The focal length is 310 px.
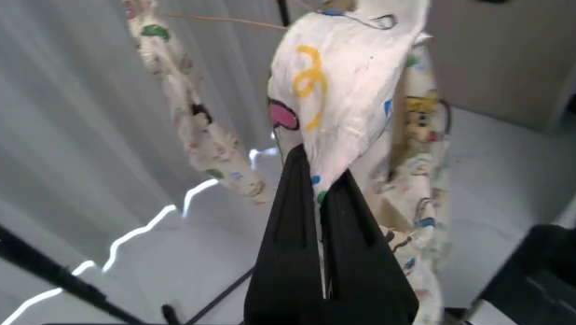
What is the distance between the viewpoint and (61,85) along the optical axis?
1023 millimetres

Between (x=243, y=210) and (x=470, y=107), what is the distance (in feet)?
4.252

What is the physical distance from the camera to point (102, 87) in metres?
1.101

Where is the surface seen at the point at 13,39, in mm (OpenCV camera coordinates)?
(-829, -371, 897)

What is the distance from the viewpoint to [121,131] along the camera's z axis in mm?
1216

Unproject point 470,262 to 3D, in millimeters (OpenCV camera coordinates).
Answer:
(641, 353, 1060)

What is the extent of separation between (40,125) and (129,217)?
1.812ft

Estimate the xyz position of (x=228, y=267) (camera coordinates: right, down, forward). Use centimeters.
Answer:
(-24.5, 43.5, 124.4)

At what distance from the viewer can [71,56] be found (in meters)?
1.001

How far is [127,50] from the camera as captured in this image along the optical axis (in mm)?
1098

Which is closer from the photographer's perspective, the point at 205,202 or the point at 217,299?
the point at 217,299

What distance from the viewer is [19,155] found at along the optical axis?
1035mm

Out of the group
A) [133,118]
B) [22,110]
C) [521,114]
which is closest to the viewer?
[22,110]

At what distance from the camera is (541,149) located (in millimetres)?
1323

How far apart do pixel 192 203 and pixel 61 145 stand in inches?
24.32

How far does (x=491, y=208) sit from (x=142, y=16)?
131.9cm

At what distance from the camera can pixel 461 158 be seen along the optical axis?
4.507ft

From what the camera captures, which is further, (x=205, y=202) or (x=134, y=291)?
(x=205, y=202)

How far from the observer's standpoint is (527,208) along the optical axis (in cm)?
115.4

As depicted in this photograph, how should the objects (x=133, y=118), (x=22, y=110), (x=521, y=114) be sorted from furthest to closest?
(x=521, y=114), (x=133, y=118), (x=22, y=110)

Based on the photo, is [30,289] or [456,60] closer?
[30,289]

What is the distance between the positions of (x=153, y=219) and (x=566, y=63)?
1937 mm

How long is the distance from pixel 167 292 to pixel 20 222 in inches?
23.83
